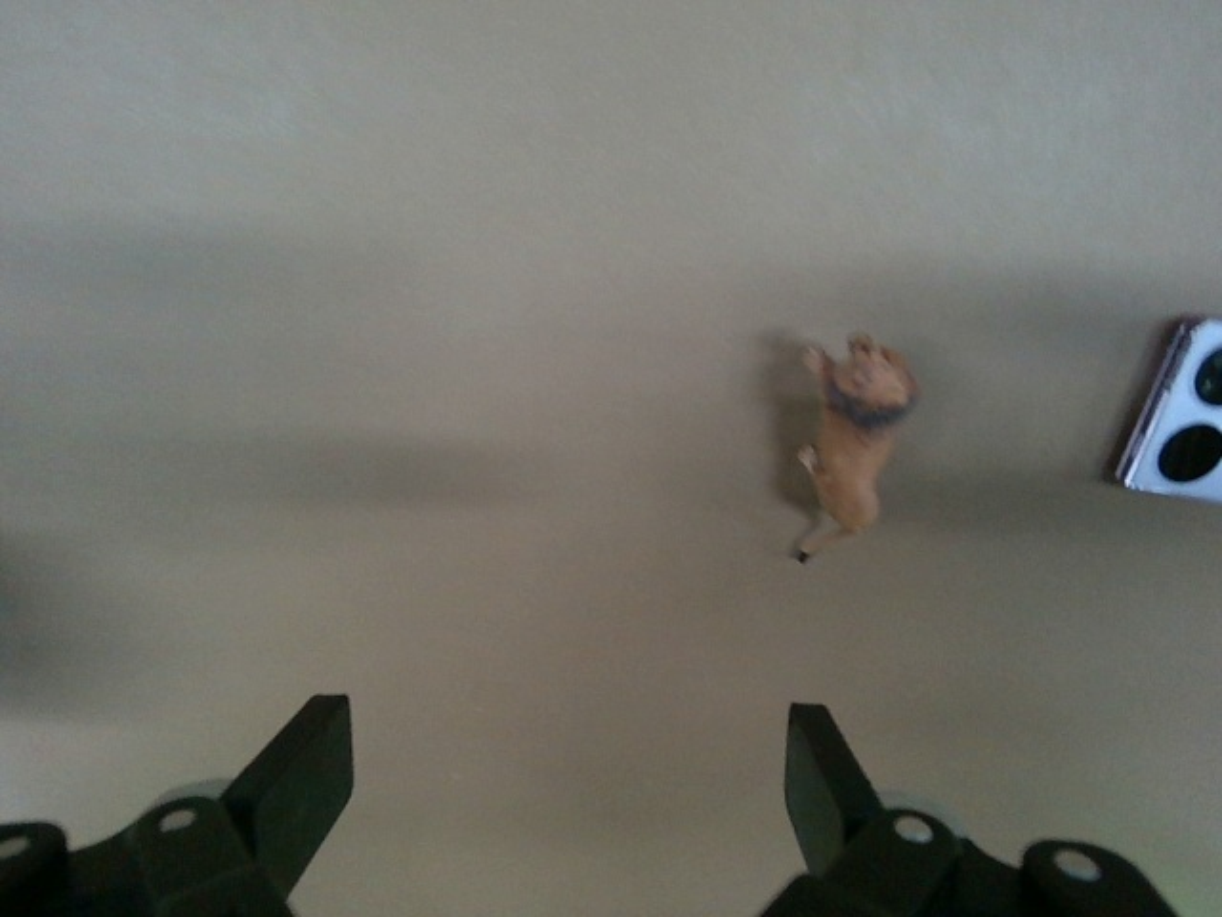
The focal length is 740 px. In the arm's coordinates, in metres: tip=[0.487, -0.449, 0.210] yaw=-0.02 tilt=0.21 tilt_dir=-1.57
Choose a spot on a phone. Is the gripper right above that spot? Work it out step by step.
Phone: pixel (1173, 449)
Going straight down, the gripper lands at: (593, 460)
Error right in the picture ≈ 0.284 m
Error up in the picture ≈ 0.004 m
Picture right, in the arm's axes = (cos(yaw), sin(yaw)) = (cos(-0.02), sin(-0.02)) = (1.000, -0.020)
Picture up, in the arm's axes = (-sin(yaw), cos(yaw)) = (0.020, 1.000)
Move = error right × picture right + error up × picture up = 0.284 × (1.000, -0.020) + 0.004 × (0.020, 1.000) = (0.284, -0.002) m
Target = tip + move = (0.487, -0.449) + (0.284, -0.002) = (0.771, -0.451) m
Distance to move = √(0.284² + (-0.002)²) = 0.284 m
Lined up (within 0.02 m)? 0.284 ≥ 0.02, so no
